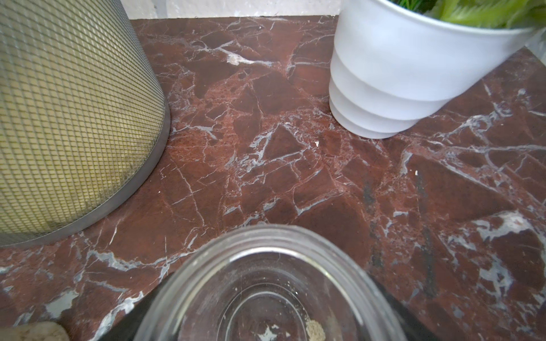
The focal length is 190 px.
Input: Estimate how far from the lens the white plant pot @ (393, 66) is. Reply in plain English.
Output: Roughly 13.1 centimeters.
